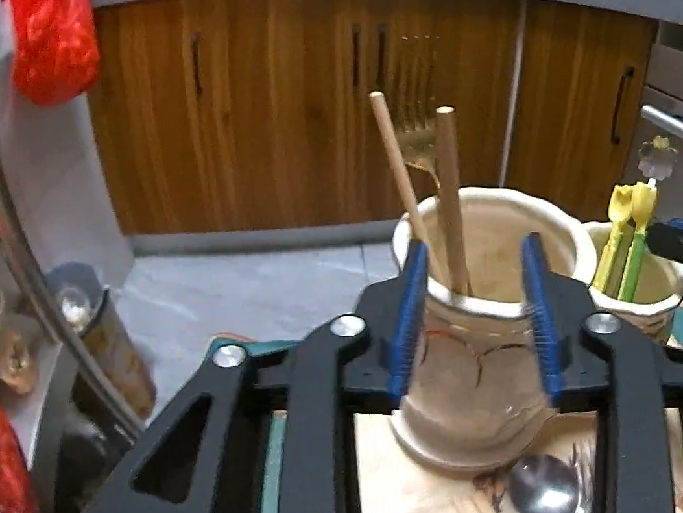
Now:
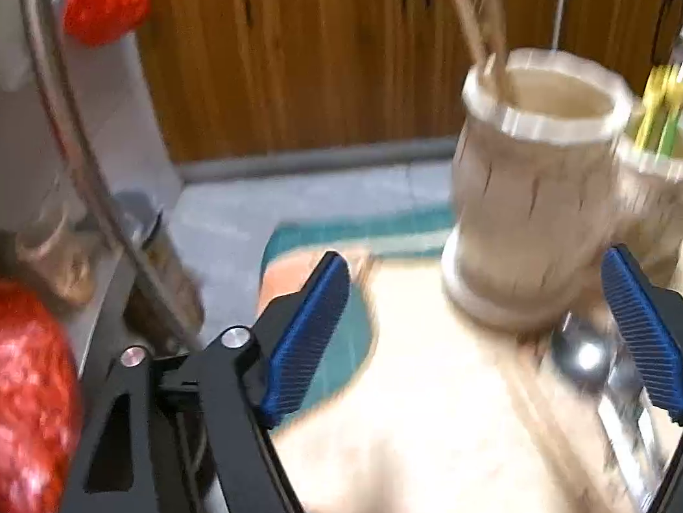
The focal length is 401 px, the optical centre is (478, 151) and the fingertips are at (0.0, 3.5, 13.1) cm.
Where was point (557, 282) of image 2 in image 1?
[514, 429]
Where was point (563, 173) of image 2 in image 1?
[512, 341]
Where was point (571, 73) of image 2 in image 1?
[523, 203]
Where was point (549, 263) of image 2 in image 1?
[503, 415]
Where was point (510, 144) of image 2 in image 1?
[448, 314]
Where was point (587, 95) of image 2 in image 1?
[547, 225]
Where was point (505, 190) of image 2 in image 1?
[447, 359]
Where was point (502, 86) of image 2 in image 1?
[447, 219]
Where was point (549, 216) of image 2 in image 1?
[499, 384]
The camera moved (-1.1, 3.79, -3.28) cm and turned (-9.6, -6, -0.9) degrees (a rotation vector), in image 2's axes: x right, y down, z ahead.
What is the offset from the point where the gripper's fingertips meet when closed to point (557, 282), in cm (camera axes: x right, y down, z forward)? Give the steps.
Same point in image 1: (514, 429)
Lens distortion: too large to triangulate
Depth by eye ≈ 22.3 cm
Right of the camera ≈ 4.7 cm
Down from the camera ≈ 7.7 cm
Offset = (right, down, depth) − fingertips = (4.7, 7.7, 22.3) − (0.0, 3.5, 13.1) = (4.7, 4.2, 9.2) cm
Between the fingers? no
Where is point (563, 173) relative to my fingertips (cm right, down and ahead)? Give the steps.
Same point in image 1: (512, 341)
Lens distortion: too large to triangulate
Depth by eye ≈ 17.7 cm
Right of the camera = (x − centre x) × depth ÷ focal length = (563 − 478) × 17.7 ÷ 401 = 3.8 cm
Down from the camera = (y − centre y) × depth ÷ focal length = (173 − 151) × 17.7 ÷ 401 = 1.0 cm
Offset = (right, down, depth) − fingertips = (3.8, 1.0, 17.7) − (0.0, 3.5, 13.1) = (3.8, -2.5, 4.6) cm
Between the fingers? no
